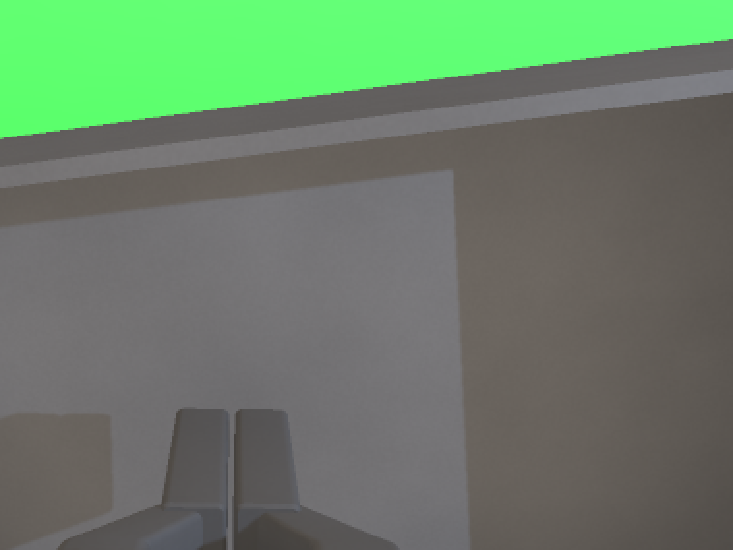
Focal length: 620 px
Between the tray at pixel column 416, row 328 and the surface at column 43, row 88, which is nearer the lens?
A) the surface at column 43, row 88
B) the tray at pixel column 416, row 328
A)
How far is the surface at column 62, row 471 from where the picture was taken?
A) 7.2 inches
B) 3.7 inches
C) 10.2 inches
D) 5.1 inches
D)
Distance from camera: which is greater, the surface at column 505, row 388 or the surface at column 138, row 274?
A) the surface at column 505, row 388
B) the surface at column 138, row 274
A)
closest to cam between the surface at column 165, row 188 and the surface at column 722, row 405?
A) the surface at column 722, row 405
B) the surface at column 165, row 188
B)
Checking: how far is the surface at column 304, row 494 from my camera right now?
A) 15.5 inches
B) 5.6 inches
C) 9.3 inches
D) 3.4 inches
B)
